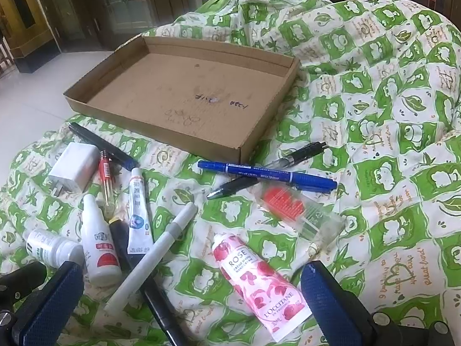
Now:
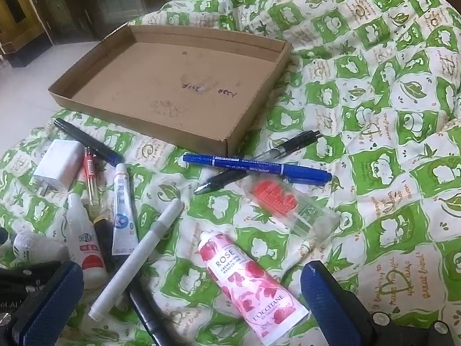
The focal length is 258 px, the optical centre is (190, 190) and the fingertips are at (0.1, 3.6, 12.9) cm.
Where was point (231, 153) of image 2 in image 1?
[243, 161]
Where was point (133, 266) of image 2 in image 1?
[148, 265]
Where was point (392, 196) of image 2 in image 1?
[393, 200]
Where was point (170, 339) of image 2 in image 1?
[183, 336]
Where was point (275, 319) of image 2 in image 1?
[285, 315]
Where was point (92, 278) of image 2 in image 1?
[106, 276]
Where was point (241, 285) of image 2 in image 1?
[253, 283]
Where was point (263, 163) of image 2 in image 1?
[274, 171]
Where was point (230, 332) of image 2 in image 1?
[241, 329]
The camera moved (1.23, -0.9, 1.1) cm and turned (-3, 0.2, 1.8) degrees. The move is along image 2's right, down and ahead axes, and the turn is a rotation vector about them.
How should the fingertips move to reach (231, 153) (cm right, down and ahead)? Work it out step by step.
In image 1: (243, 161)
Lens distortion: too large to triangulate
Depth by eye ≈ 23.7 cm
Right of the camera = (x - centre x) × depth / focal length = (231 - 190) × 23.7 / 258 = 3.8 cm
Down from the camera = (y - centre y) × depth / focal length = (153 - 190) × 23.7 / 258 = -3.4 cm
From the fingertips = (right, down, depth) - fingertips = (3.8, -3.4, 23.7) - (0.1, 3.6, 12.9) = (3.7, -7.0, 10.8) cm
Between the fingers? no
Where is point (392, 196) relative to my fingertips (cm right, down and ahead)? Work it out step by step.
In image 1: (393, 200)
Lens distortion: significant, but it mostly cancels in the depth
With the camera's turn undone = (393, 200) rotated by (3, -0.2, -1.8) degrees = (392, 180)
Shift in y = 180 - 196 = -16 px
Pixels from centre = 180 - 190 = -10 px
Depth = (focal length × move down - pixels from centre × move ahead) / shift = (258 × (-0.9) - (-10) × 1.1) / (-16) = (-232.2 - (-11)) / (-16) = -221.2 / (-16) = 13.8 cm
Right of the camera ≈ 14.0 cm
Down from the camera ≈ 0.4 cm
From the fingertips = (right, down, depth) - fingertips = (14.0, 0.4, 13.8) - (0.1, 3.6, 12.9) = (13.9, -3.2, 0.9) cm
Between the fingers? no
